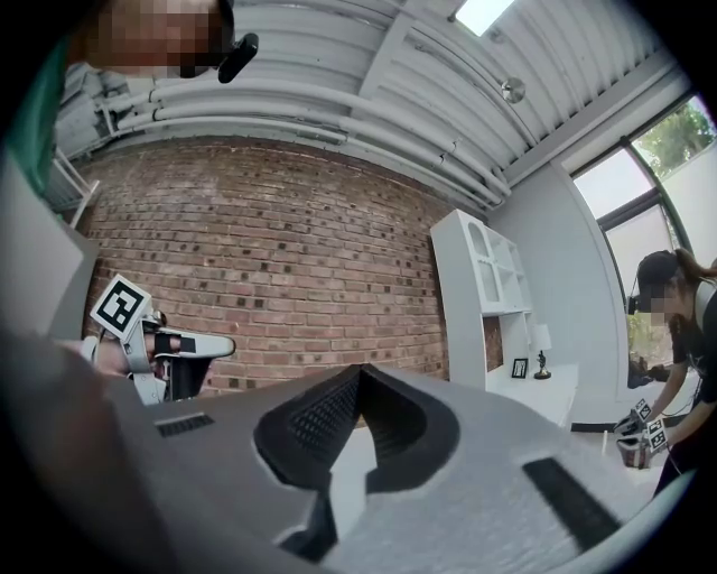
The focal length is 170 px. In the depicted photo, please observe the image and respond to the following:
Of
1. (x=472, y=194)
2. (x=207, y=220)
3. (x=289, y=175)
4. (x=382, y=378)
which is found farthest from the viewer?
(x=472, y=194)

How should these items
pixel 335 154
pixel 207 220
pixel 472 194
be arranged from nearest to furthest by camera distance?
pixel 207 220
pixel 335 154
pixel 472 194

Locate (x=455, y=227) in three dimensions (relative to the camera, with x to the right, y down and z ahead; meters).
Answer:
(0.587, -0.345, 0.945)

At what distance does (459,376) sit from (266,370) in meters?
0.989

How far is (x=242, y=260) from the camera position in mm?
708

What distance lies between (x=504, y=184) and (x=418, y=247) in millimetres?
1465

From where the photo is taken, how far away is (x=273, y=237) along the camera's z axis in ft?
2.614

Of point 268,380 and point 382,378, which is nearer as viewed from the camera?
point 382,378

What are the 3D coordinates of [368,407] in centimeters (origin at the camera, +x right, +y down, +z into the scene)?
(0.5, 8.1, 9.5)

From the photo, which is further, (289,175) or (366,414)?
(289,175)

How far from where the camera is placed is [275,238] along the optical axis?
2.616 ft

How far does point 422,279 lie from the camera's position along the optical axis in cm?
107.4

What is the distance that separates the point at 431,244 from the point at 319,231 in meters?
0.823

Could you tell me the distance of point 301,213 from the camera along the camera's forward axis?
0.891m

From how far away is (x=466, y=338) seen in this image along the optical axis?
811mm

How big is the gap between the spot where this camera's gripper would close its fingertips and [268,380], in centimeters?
73.2

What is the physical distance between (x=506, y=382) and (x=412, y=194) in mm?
1625

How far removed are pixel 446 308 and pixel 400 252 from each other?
45.5 cm

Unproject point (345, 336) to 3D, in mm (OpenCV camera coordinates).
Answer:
(-73, 261, 791)

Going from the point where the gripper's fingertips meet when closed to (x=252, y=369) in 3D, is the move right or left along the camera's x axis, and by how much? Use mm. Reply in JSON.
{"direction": "left", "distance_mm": 451}

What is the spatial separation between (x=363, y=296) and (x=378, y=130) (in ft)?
3.820

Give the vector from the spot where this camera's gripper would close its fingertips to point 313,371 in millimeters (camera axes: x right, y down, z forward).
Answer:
(-205, 344, 584)

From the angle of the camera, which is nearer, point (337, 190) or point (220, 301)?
point (220, 301)

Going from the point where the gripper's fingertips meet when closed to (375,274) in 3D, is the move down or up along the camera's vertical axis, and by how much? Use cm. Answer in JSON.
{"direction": "up", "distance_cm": 10.1}

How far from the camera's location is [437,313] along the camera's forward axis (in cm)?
103.9

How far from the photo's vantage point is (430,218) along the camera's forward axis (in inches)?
51.49

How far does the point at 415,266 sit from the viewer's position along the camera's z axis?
1080mm
